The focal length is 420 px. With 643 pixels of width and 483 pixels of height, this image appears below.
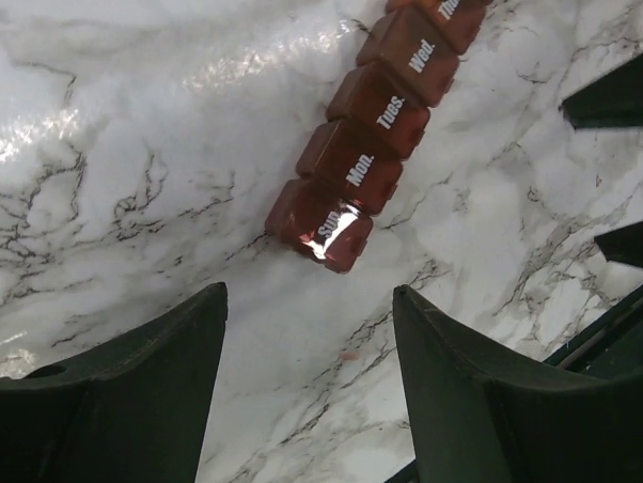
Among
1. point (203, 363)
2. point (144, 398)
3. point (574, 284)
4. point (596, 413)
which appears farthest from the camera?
point (574, 284)

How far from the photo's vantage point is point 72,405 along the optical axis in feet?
0.202

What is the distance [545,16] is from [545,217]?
0.121 metres

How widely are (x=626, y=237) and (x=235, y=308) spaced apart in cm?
17.7

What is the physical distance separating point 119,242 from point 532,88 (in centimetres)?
24.0

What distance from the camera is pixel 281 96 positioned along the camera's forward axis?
0.179 m

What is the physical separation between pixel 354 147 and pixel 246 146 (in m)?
0.045

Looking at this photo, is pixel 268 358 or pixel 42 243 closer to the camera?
pixel 42 243

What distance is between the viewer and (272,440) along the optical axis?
0.678ft

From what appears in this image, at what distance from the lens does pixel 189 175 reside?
168 mm

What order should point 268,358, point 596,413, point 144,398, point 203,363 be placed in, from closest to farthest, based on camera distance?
point 596,413, point 144,398, point 203,363, point 268,358

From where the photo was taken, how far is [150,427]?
8.7 cm

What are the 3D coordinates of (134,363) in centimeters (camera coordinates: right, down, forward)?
(-3.7, 2.4, 8.2)

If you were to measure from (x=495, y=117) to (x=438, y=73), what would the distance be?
0.070 m

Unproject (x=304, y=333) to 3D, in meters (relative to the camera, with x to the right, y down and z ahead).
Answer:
(-0.008, 0.045, 0.205)

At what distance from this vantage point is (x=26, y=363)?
15.3 cm

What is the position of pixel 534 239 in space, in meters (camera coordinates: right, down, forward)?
(0.140, -0.001, 0.271)

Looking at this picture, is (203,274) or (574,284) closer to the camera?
(203,274)

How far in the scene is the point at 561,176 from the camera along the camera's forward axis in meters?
0.273

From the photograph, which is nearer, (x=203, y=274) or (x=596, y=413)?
(x=596, y=413)

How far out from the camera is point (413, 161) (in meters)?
0.217

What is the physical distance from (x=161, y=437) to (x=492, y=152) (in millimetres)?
222

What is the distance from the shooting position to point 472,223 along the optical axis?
0.797ft
